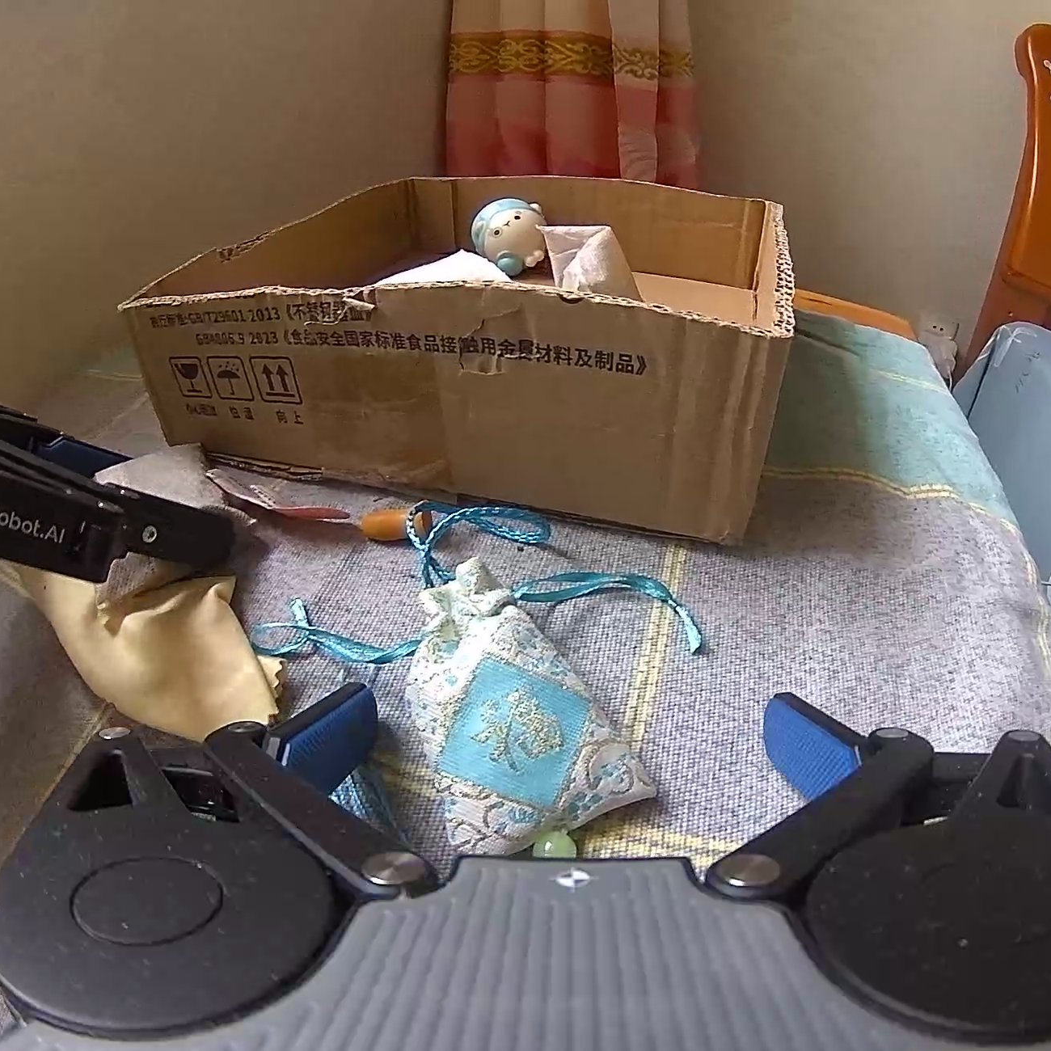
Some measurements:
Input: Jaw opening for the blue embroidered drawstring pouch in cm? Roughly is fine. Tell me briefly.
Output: The blue embroidered drawstring pouch is roughly 4 cm across.
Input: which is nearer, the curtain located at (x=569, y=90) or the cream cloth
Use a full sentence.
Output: Between the curtain and the cream cloth, the one more in the foreground is the cream cloth.
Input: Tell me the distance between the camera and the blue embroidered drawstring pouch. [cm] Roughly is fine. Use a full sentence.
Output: The estimated depth of the blue embroidered drawstring pouch from the camera is 13 cm.
